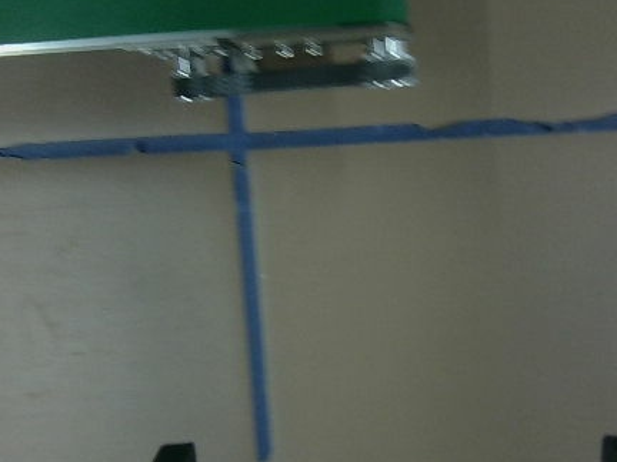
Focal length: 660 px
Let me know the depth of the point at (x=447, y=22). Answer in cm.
39.2 centimetres
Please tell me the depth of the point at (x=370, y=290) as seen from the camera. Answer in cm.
42.7 centimetres
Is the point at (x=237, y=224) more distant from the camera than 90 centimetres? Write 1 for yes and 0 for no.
0
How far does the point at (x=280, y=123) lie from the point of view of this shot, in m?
0.414 metres
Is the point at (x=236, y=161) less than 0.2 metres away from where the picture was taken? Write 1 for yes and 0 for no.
0
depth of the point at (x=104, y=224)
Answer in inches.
17.2 inches
